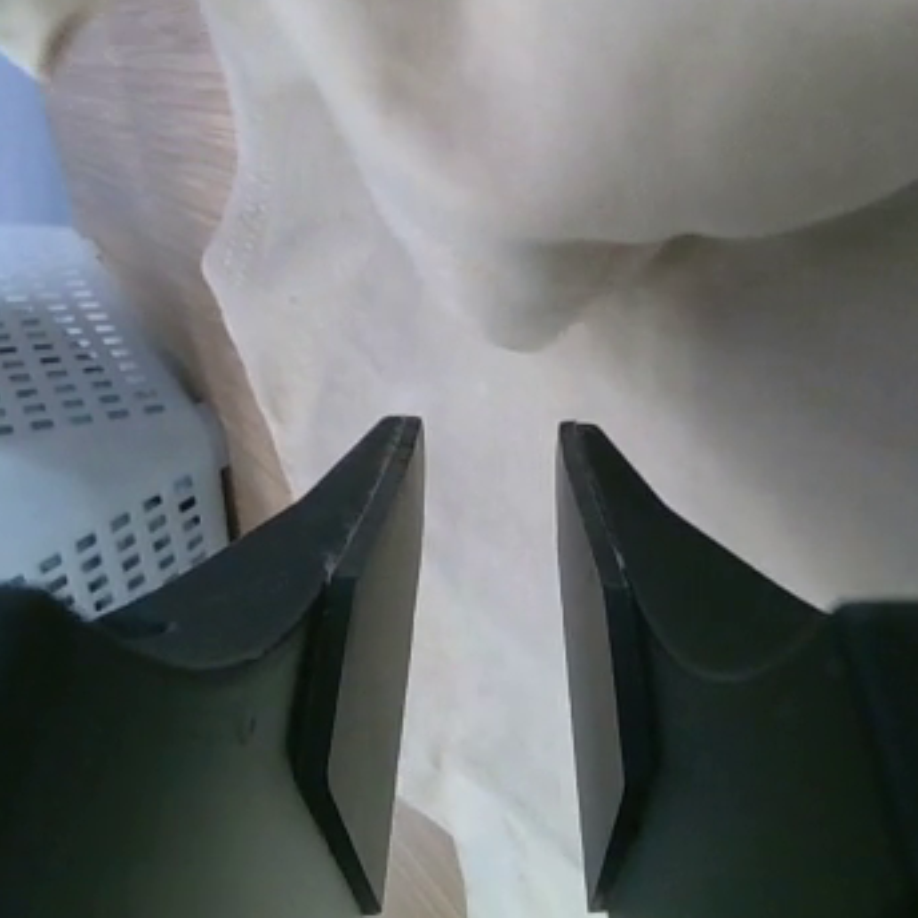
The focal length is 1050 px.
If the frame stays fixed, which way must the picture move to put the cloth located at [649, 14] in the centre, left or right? Left.
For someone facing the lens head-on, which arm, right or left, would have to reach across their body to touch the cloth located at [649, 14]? Right.
